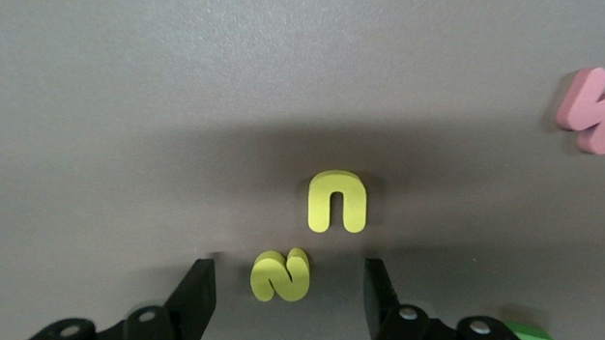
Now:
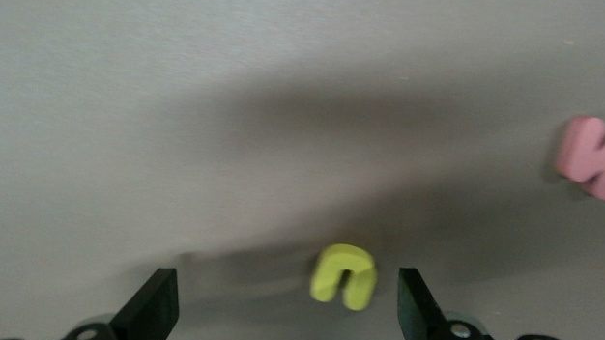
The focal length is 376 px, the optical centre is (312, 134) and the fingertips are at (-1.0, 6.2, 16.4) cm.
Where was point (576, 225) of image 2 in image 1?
[567, 180]
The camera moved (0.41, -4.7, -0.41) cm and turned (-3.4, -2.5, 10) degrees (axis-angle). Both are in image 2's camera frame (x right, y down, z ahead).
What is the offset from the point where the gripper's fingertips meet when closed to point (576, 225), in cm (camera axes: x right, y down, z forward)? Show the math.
Match in image 1: (567, 180)
Lens distortion: small
With the camera's turn undone = (567, 180) rotated by (3.4, 2.5, -10) degrees = (593, 111)
Shift in y = 111 − 225 = -114 px
Pixels from centre = 111 − 134 = -23 px
Depth = (focal length × move down − pixels from centre × move ahead) ÷ shift = (376 × (-4.7) − (-23) × (-0.41)) ÷ (-114) = (-1767.2 − 9.43) ÷ (-114) = -1776.63 ÷ (-114) = 15.6 cm
Right of the camera = (x − centre x) × depth ÷ focal length = (576 − 312) × 15.6 ÷ 376 = 11.0 cm
Down from the camera = (y − centre y) × depth ÷ focal length = (225 − 134) × 15.6 ÷ 376 = 3.8 cm
From the fingertips = (right, down, depth) − fingertips = (11.0, 3.8, 15.6) − (-1.0, 6.2, 16.4) = (12.0, -2.4, -0.8) cm
Between the fingers? no
